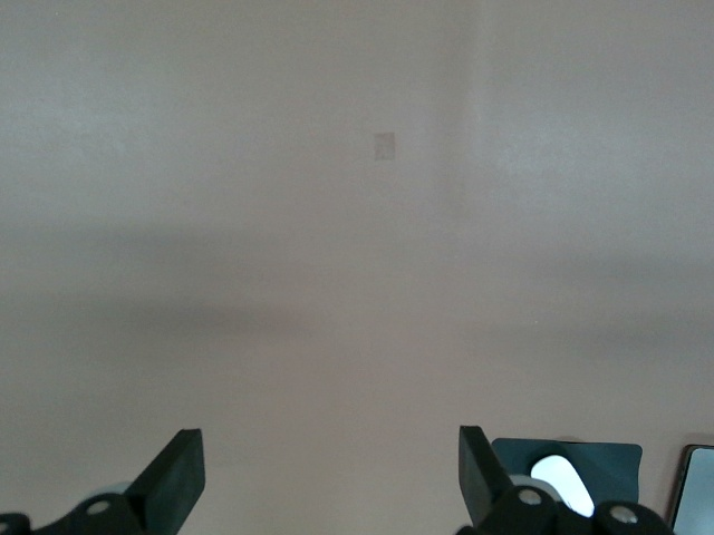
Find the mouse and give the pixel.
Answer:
(558, 477)

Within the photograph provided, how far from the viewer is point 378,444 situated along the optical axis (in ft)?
1.824

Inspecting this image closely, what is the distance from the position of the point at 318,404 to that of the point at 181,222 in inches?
10.83

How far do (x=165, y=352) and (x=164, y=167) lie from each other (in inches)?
8.67

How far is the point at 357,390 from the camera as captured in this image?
1.776 ft

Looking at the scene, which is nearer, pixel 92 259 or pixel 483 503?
pixel 483 503

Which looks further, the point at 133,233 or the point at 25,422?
the point at 25,422

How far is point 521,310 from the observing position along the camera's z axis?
52.8 cm

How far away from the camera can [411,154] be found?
0.490 m

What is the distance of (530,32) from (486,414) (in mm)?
452

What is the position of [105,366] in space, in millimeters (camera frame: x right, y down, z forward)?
(-312, 115, 525)

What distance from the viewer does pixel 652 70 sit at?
0.480 meters

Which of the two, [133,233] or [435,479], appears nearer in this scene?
[133,233]

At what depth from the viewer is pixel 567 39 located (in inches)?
18.55

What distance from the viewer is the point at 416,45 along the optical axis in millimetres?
468

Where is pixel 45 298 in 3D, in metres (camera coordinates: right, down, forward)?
(-0.373, 0.030, 0.507)

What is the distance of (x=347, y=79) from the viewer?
473mm

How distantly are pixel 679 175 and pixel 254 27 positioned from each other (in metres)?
0.513
